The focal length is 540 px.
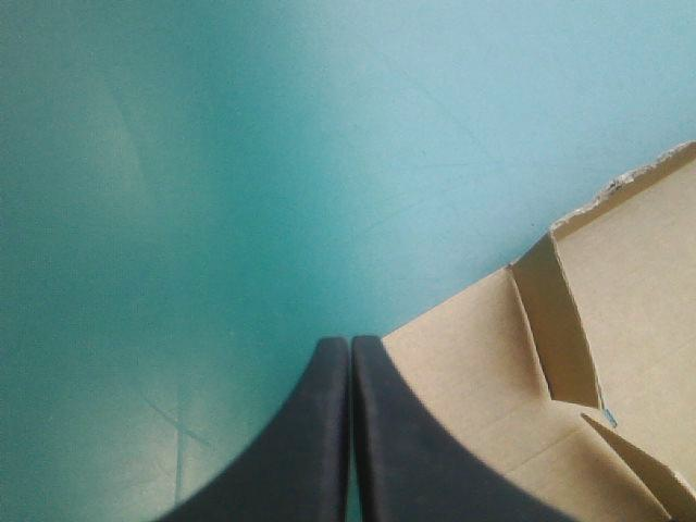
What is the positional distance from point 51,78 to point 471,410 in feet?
1.306

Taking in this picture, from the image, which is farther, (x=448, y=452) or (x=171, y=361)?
(x=171, y=361)

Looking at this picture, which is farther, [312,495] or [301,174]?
[301,174]

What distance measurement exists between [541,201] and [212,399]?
26.0 cm

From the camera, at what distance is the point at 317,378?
0.096 meters

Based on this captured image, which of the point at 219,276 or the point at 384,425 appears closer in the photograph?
the point at 384,425

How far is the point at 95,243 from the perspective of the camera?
0.393 m

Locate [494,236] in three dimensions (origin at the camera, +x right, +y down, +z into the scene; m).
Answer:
(0.103, 0.002, 0.369)

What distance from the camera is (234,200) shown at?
394 millimetres

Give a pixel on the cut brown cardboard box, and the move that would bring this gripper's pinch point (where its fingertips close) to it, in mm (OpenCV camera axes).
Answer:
(491, 359), offset (92, 48, 223)

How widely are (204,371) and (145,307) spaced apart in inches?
2.49

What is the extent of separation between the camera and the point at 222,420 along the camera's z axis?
14.03 inches

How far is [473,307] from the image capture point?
0.354 meters

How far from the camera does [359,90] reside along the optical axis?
40.7 centimetres

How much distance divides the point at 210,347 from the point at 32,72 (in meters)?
0.266

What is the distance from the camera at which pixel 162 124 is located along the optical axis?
412 mm

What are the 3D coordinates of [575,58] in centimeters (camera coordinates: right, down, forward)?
(16.9, -12.8, 39.5)

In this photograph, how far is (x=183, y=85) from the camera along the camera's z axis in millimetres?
420
